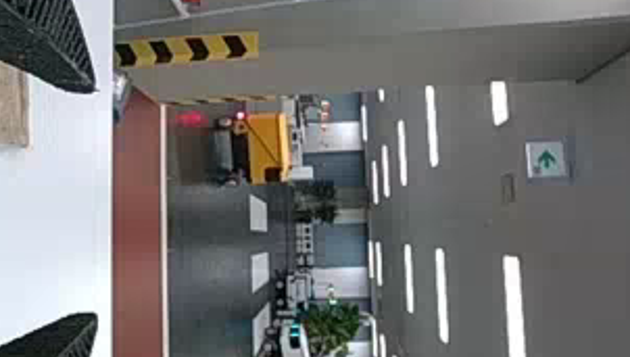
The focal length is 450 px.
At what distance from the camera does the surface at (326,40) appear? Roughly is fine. 2.23 m
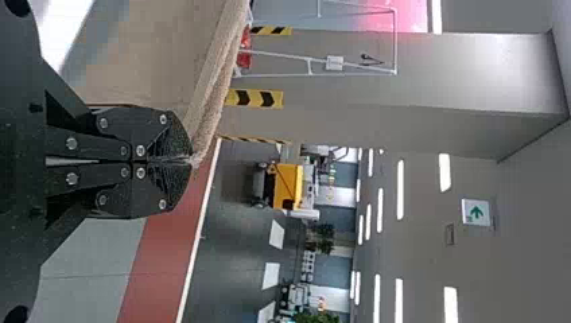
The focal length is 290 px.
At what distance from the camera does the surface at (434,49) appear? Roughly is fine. 2.17 m
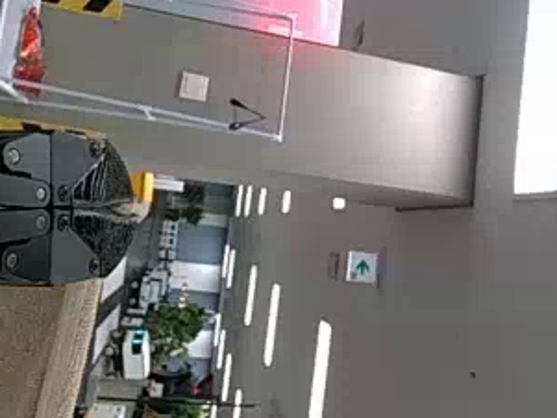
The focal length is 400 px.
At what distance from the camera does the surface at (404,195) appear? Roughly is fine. 2.26 m
